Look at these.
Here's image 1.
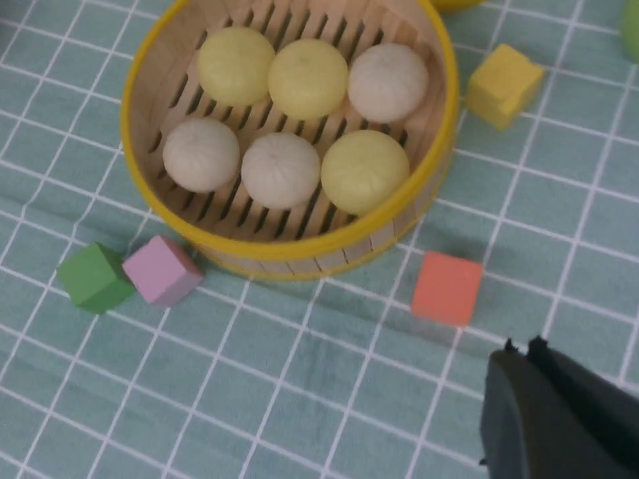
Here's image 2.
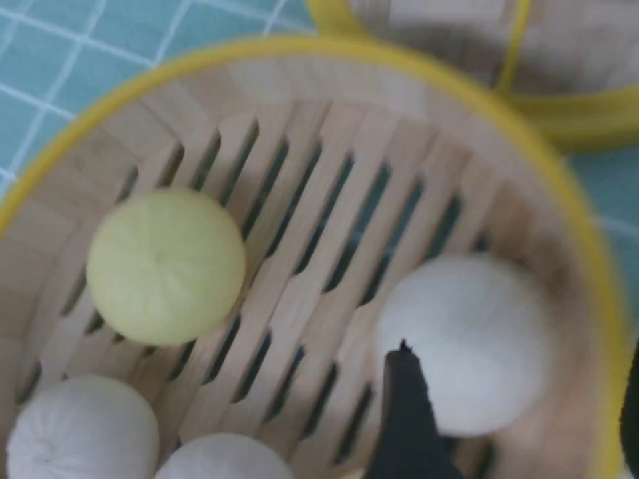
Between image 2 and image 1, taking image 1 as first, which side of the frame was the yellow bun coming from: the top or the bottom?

the top

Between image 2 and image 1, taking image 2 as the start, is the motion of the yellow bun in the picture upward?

yes

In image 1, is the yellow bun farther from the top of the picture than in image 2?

no

